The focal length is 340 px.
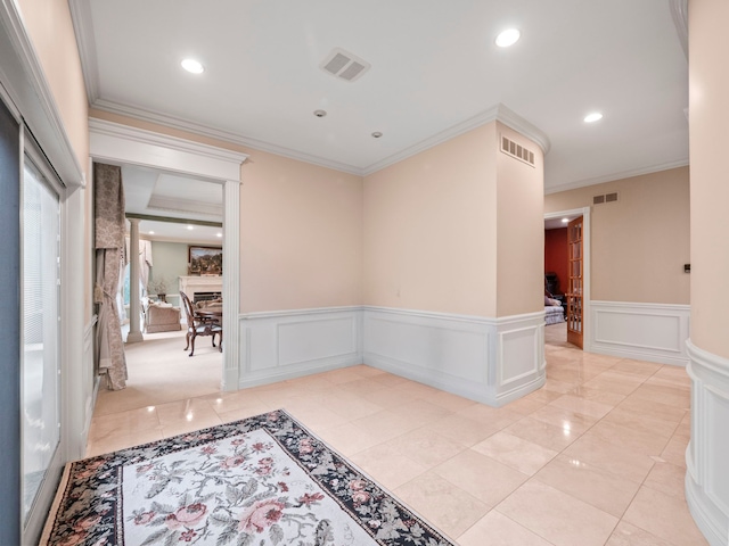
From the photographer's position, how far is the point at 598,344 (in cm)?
541

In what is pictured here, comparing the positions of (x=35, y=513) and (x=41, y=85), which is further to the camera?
(x=35, y=513)

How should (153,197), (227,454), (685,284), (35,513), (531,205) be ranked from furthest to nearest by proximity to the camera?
(153,197), (685,284), (531,205), (227,454), (35,513)

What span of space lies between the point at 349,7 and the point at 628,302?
545cm

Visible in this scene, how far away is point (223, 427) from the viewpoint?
9.32 ft

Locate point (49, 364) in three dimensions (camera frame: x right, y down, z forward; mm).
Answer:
(-1911, 556, 2074)

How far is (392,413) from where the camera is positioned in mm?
3113

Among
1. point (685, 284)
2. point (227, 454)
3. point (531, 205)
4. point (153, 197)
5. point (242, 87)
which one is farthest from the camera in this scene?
point (153, 197)

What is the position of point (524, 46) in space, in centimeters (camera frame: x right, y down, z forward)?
(110, -156, 235)

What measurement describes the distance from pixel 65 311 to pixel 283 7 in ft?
7.83

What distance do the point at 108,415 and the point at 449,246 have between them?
3647 millimetres

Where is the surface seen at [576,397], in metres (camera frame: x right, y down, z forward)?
(2.17, 1.27, 3.49)

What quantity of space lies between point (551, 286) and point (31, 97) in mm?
11284

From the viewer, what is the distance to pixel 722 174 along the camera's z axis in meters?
1.50

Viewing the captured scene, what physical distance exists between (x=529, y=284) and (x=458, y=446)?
199 cm

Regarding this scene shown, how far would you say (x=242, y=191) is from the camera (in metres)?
3.81

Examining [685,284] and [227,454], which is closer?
[227,454]

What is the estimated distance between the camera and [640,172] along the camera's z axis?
495 centimetres

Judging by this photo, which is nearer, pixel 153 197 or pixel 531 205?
pixel 531 205

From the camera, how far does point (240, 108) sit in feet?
10.5

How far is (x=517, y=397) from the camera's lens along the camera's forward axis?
349 centimetres

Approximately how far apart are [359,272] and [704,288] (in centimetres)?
369

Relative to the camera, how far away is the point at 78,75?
2.27m
